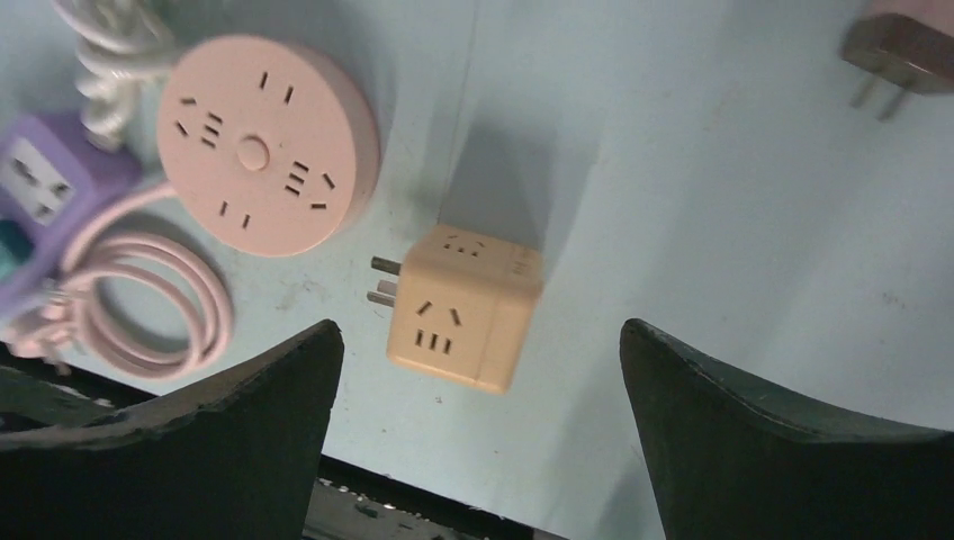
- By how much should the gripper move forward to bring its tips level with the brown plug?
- 0.088 m.
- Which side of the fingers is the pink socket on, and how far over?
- Left by 0.097 m.
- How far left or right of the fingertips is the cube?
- Left by 0.007 m.
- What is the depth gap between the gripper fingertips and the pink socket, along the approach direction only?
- 0.099 m.
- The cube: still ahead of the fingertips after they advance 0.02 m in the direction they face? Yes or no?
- Yes.
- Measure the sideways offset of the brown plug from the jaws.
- Right by 0.151 m.
